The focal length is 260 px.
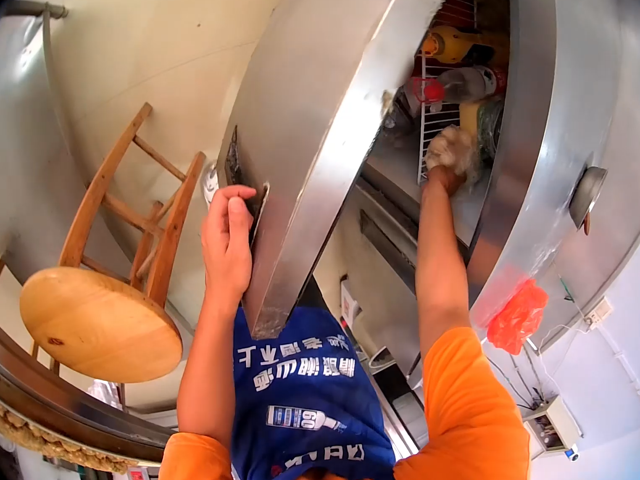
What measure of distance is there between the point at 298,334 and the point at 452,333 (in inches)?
14.95

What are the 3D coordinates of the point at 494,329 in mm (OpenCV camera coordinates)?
(592, 309, 691)

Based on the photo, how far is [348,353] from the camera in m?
0.581

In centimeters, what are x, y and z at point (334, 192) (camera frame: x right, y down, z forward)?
(1.3, -4.1, 21.9)

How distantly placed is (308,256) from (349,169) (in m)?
0.095

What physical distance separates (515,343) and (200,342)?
0.928 meters

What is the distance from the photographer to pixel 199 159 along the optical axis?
2.402 ft

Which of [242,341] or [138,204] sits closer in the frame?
[242,341]

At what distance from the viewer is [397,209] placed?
663 mm

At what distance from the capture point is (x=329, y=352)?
551mm

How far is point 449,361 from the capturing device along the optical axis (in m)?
0.270

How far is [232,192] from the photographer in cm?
30.0

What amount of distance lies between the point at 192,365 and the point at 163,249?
0.696 feet

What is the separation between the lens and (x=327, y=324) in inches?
25.71

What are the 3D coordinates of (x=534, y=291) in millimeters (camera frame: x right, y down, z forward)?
(719, 178, 630)

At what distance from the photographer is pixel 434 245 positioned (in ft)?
1.355

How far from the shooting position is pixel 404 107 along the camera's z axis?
0.637 meters

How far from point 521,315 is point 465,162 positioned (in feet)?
1.848

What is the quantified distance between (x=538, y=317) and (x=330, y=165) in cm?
92.2
